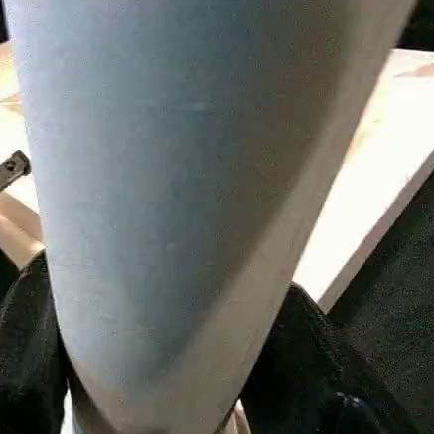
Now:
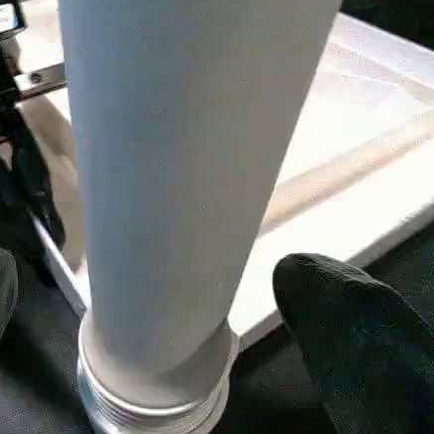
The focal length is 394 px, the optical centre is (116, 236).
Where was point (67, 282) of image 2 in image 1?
hidden
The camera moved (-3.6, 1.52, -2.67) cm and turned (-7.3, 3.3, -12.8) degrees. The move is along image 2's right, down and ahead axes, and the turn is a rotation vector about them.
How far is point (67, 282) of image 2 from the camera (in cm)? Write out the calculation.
In image 1: hidden, so can't triangulate
Depth by eye ≈ 20.6 cm
